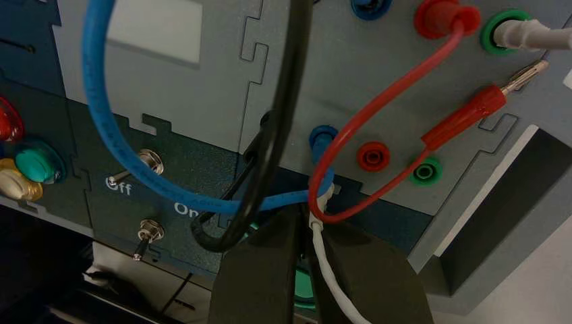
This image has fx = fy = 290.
Tell me the distance from the camera to the spot at (550, 226).
A: 264 millimeters B: 568 millimeters C: 122 millimeters
C
Tell me the distance from the camera to the spot at (81, 171).
A: 342 millimeters B: 91 millimeters C: 663 millimeters D: 176 millimeters
D
Tell me the distance from the camera to the spot at (529, 25).
A: 159 millimeters B: 18 millimeters C: 38 millimeters D: 77 millimeters
D
Tell me the distance from the camera to the spot at (23, 311).
A: 698 millimeters B: 1428 millimeters C: 2921 millimeters D: 341 millimeters
D
